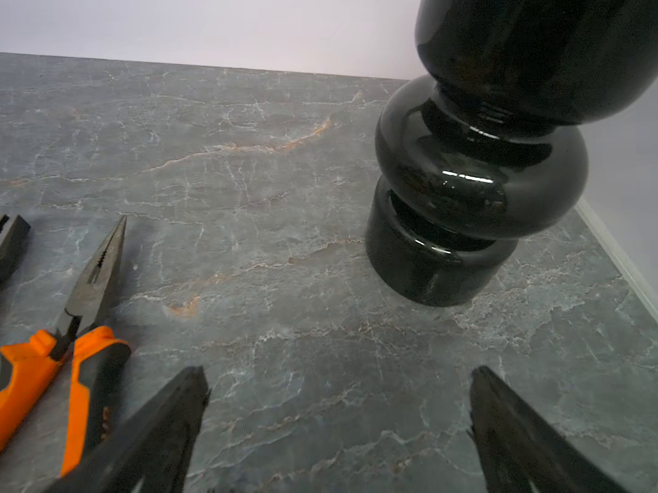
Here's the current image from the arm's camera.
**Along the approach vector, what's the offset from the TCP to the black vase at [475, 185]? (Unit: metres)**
Approx. 0.053 metres.

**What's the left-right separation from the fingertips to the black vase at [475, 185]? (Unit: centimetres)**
Roughly 5.6 centimetres to the right.

